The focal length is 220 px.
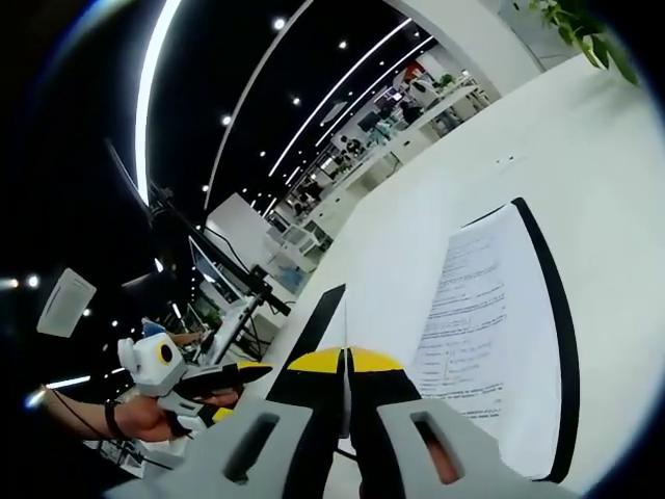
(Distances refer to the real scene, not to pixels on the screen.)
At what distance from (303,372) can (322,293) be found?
1.654 ft

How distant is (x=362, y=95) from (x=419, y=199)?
253.26 inches

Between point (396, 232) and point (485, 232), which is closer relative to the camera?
point (485, 232)

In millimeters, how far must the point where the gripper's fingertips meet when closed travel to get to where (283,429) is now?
85

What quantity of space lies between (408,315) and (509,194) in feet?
0.767

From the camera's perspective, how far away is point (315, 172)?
5392 mm

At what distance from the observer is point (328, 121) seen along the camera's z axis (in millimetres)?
5372

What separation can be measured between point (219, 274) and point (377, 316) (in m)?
0.431

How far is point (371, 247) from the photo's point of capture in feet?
1.773

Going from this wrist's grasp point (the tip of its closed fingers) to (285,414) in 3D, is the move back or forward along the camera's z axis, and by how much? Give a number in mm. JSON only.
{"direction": "back", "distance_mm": 74}

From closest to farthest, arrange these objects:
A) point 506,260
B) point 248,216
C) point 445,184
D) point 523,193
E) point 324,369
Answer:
point 324,369
point 506,260
point 523,193
point 445,184
point 248,216

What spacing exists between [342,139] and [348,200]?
12.342 ft

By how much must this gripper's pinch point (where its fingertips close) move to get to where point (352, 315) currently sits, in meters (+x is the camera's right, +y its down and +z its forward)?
(0.017, 0.043, 0.241)

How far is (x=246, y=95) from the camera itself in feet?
7.080

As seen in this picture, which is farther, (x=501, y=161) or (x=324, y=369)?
(x=501, y=161)

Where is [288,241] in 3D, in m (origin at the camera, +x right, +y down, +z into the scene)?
(-0.869, -0.210, 3.582)

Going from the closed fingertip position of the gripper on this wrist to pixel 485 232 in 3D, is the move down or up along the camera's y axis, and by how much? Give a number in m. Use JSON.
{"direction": "up", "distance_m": 0.090}

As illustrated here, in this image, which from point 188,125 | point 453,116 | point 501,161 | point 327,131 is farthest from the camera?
point 327,131

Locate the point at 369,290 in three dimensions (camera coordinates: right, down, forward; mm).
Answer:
(51, 64, 384)

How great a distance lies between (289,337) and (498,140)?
0.720 metres

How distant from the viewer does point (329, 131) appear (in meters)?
5.460

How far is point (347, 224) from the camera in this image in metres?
0.976

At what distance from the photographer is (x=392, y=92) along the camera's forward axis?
3.871 meters

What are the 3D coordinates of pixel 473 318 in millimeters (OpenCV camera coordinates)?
(125, 60, 174)

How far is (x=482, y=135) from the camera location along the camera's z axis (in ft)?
1.526

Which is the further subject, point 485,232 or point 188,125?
point 188,125

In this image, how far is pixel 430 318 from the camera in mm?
219
